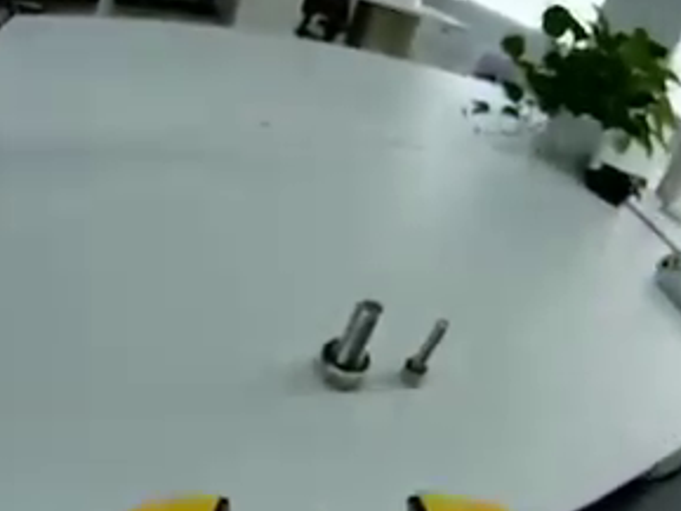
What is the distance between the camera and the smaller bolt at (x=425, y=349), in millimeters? 374
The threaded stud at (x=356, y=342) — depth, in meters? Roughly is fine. 0.34
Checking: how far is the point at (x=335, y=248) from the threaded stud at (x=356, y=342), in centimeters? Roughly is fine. 17
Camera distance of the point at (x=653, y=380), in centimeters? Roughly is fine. 48
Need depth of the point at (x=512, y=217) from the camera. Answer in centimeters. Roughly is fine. 68
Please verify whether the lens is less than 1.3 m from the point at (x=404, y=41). no
